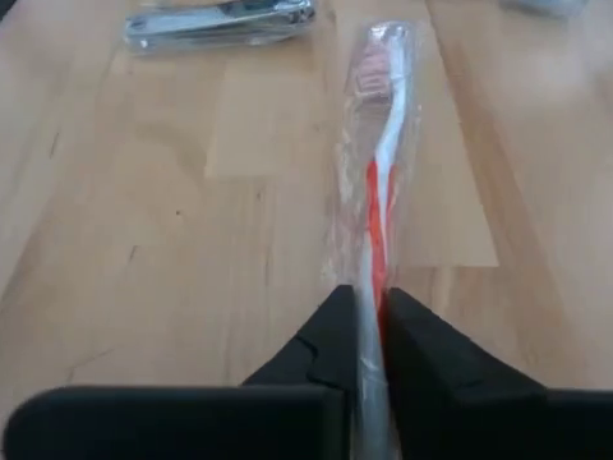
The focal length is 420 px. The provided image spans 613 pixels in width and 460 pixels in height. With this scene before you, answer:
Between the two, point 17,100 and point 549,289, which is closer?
point 549,289

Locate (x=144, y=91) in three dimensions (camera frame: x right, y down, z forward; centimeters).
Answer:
(-5.4, -4.7, 14.4)

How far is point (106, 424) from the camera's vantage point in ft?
0.115

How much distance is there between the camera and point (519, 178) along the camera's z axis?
0.125m

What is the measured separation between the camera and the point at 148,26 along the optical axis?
15.8 cm

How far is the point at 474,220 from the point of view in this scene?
117 mm

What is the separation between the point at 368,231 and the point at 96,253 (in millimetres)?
70

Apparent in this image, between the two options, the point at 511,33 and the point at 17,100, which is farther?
the point at 511,33

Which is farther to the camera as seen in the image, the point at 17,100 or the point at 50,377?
the point at 17,100

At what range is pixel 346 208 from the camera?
117mm

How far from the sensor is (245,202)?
4.69 inches

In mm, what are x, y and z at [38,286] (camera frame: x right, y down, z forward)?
(-65, 14, 104)

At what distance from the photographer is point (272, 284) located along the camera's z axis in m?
0.105

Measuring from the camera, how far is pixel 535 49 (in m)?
0.163

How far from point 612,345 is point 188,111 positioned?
0.140m

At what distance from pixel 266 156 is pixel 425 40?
3.49 inches

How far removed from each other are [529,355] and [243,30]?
14.8cm

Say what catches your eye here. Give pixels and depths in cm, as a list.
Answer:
- wrapped pink toothbrush (376, 192): 11.4 cm
